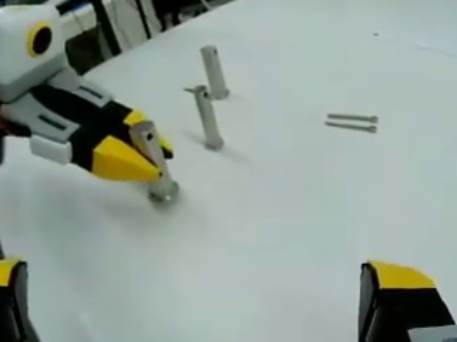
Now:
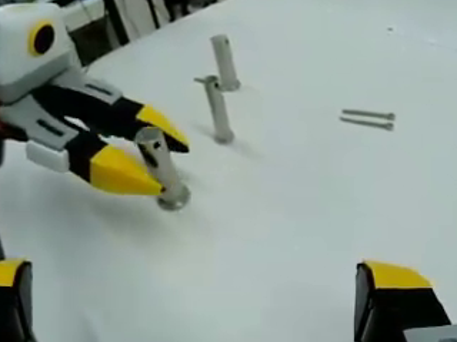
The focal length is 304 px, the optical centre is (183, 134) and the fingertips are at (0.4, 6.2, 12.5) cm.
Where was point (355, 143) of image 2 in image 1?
[342, 146]
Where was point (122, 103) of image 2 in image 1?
[111, 106]
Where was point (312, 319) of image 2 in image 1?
[305, 318]
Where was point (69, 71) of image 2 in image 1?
[64, 72]
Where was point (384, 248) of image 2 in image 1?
[379, 249]
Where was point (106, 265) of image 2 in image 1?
[103, 265]
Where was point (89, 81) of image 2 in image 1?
[82, 83]
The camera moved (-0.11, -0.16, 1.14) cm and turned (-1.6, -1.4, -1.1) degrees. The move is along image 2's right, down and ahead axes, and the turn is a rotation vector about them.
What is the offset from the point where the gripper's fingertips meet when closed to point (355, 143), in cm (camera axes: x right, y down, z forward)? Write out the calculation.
In image 1: (342, 146)
Lens distortion: too large to triangulate
Depth by eye: about 22.9 cm
Right of the camera: about 14.6 cm
Down from the camera: about 0.8 cm
From the fingertips = (right, down, depth) - fingertips = (14.6, 0.8, 22.9) - (0.4, 6.2, 12.5) = (14.2, -5.4, 10.4) cm
Between the fingers? no
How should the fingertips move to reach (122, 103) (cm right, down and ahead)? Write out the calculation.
In image 1: (111, 106)
Lens distortion: small
With the camera's turn undone = (111, 106) rotated by (1.6, 1.4, 1.1) degrees = (119, 96)
Parallax in y = 96 - 103 = -7 px, too small to triangulate
Depth by eye: about 23.9 cm
Right of the camera = (x - centre x) * depth / focal length = (122 - 183) * 23.9 / 304 = -4.8 cm
Down from the camera = (y - centre y) * depth / focal length = (103 - 134) * 23.9 / 304 = -2.4 cm
From the fingertips = (right, down, depth) - fingertips = (-4.8, -2.4, 23.9) - (0.4, 6.2, 12.5) = (-5.2, -8.6, 11.4) cm
Between the fingers? no
